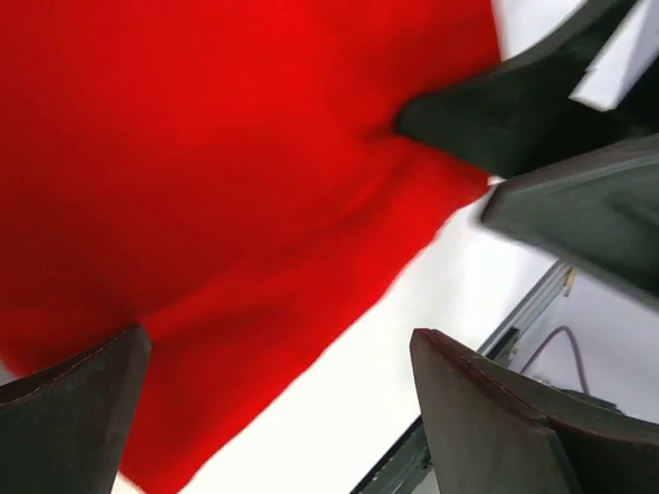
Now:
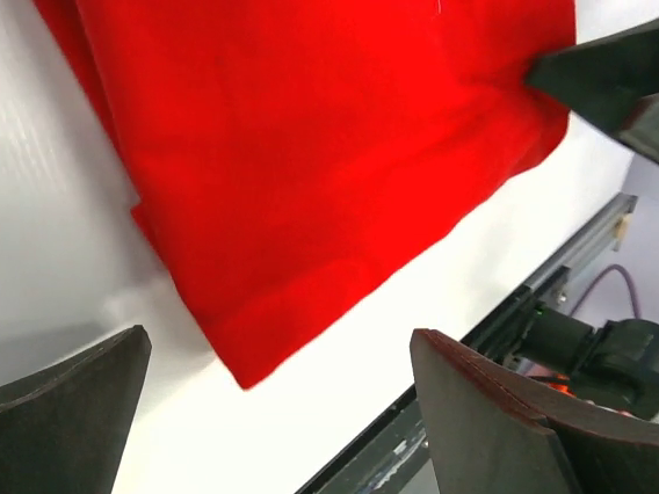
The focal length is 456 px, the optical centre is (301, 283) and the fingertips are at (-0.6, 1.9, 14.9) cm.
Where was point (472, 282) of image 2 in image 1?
[403, 372]
